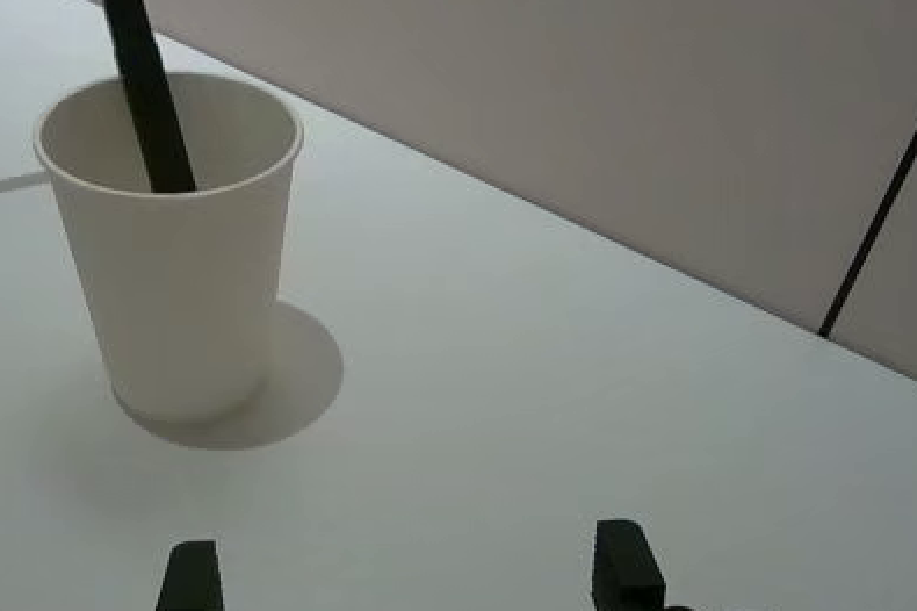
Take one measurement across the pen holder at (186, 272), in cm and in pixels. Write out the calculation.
Physical size ≈ 7.5 cm
Edges: (66, 232), (279, 263)
Apparent size = √((279 − 66)² + (263 − 232)²) = 215 px
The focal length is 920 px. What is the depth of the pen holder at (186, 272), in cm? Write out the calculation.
Distance = focal length × physical size ÷ apparent size = 920 × 7.5 ÷ 215 = 32.1 cm
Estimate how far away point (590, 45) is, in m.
0.45
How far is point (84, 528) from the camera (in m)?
0.33
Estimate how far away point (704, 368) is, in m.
0.42
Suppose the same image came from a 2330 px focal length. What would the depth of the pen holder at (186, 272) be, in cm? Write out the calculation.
Distance = focal length × physical size ÷ apparent size = 2330 × 7.5 ÷ 215 = 81.3 cm
